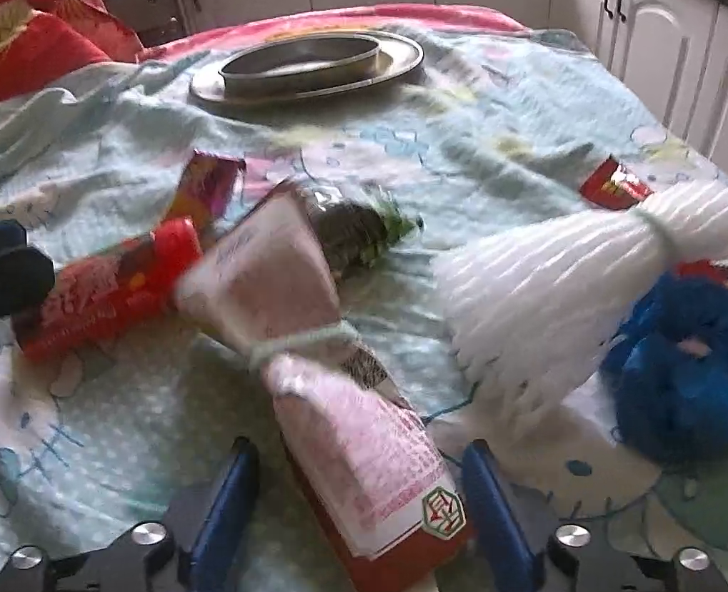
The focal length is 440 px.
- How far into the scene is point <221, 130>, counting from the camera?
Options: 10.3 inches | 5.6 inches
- 10.3 inches
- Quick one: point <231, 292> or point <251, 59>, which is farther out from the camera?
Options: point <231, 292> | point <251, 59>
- point <251, 59>
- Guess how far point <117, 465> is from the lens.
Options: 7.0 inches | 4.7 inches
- 4.7 inches
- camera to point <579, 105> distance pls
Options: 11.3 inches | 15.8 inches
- 11.3 inches
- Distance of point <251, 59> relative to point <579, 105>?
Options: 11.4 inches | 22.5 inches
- 11.4 inches
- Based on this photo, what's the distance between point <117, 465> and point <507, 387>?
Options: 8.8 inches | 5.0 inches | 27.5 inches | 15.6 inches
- 5.0 inches
